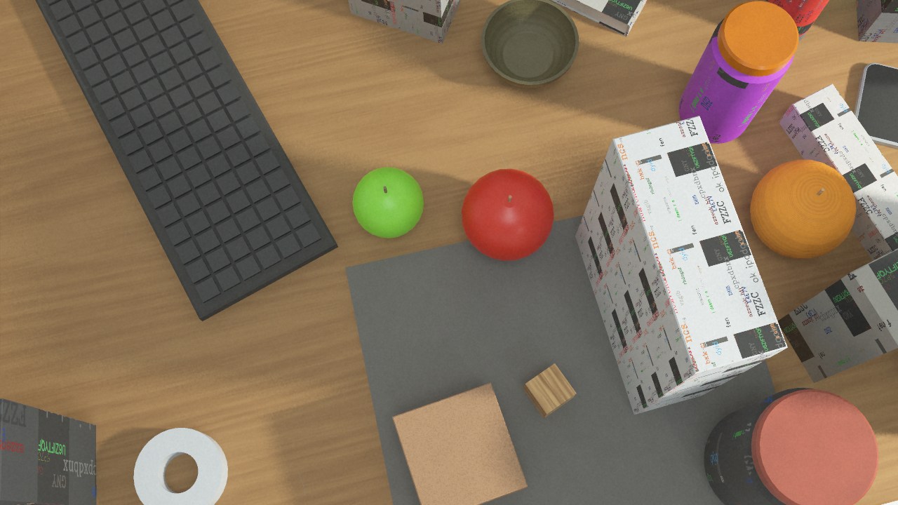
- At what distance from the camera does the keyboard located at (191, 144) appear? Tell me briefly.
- Roughly 0.847m.
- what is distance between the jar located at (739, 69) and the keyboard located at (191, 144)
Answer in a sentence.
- I get 0.461m.
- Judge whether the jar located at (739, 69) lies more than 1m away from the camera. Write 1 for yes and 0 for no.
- 0
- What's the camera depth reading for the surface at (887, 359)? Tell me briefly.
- Somewhere near 0.803m.
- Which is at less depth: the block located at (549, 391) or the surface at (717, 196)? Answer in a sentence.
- I'd say the surface at (717, 196).
